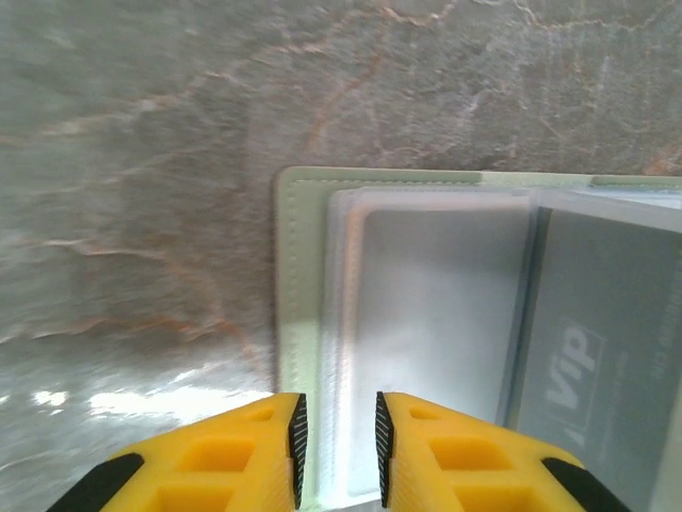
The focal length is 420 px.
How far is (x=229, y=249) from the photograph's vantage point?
0.342 ft

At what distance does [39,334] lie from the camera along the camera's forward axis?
9.5 cm

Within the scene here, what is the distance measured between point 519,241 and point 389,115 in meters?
0.059

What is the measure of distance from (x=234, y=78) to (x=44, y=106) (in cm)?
3.9

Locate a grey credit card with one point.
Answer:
[597, 363]

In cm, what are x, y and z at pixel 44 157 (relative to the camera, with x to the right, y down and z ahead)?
(-6.1, -2.1, 8.7)

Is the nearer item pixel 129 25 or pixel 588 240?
pixel 129 25

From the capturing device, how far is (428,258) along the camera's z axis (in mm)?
122

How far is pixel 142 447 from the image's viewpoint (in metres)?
0.066

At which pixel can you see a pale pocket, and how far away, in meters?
(437, 288), 0.126 meters

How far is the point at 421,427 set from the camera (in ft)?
0.240

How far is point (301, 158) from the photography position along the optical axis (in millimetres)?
105

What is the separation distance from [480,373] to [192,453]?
10.0 cm

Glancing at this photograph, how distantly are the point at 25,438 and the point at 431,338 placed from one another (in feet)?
0.358

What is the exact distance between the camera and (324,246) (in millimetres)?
112

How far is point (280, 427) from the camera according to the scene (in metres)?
0.073

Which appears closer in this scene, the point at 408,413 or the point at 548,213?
the point at 408,413

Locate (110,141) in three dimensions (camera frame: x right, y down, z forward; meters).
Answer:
(-0.049, -0.025, 0.090)

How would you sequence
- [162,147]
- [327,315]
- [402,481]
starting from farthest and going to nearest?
[327,315] → [162,147] → [402,481]
